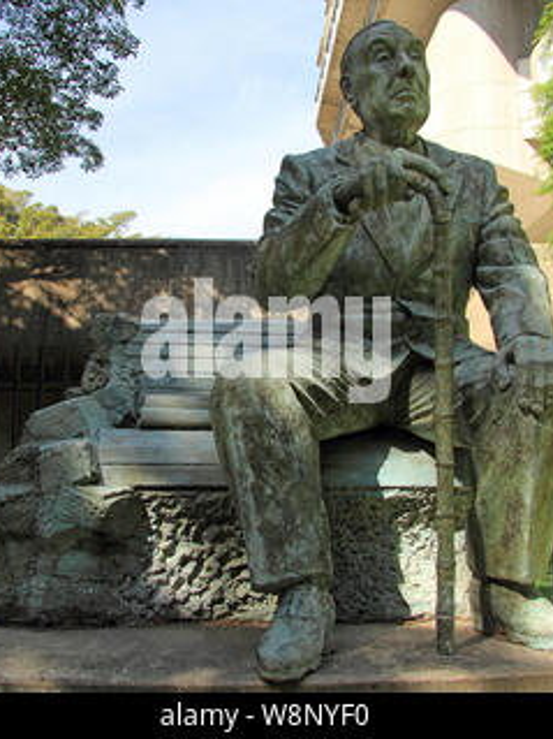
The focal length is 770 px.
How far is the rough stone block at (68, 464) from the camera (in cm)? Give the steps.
Opposite edges: (38, 464), (97, 464)
Physical size ≈ 21.7 cm
Size in pixels = 97 - 38 = 59 px
Depth = focal length · physical size / size in pixels = 770 · 21.7 / 59 = 283.2 cm
